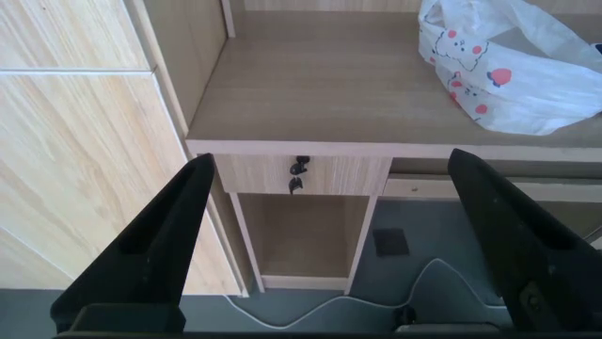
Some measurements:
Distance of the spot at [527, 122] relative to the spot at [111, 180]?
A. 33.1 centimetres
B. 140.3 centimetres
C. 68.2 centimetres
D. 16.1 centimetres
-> C. 68.2 centimetres
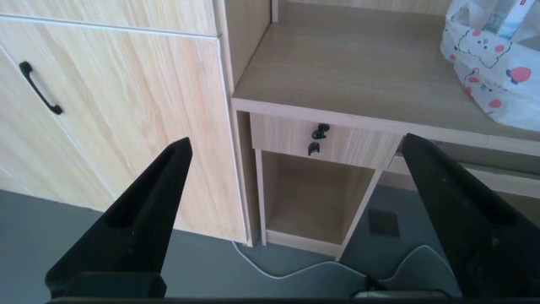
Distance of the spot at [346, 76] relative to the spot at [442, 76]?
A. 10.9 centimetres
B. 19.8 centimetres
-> B. 19.8 centimetres
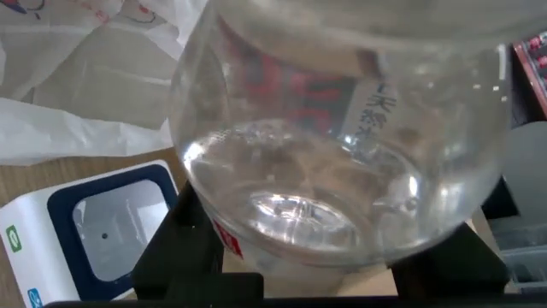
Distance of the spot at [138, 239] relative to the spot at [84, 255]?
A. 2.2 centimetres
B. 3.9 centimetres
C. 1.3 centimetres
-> B. 3.9 centimetres
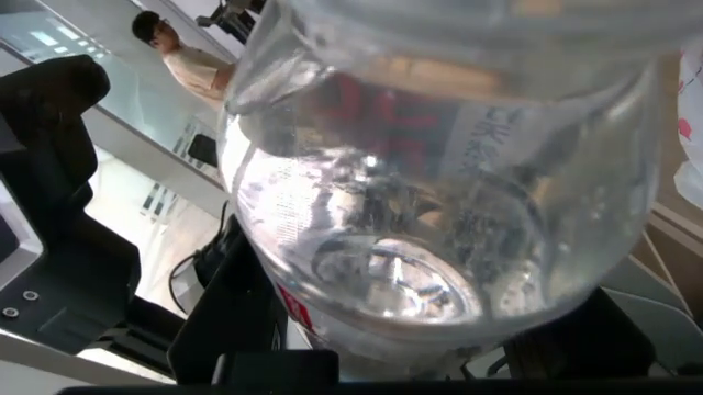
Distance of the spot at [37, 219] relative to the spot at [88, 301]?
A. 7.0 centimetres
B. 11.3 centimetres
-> A. 7.0 centimetres
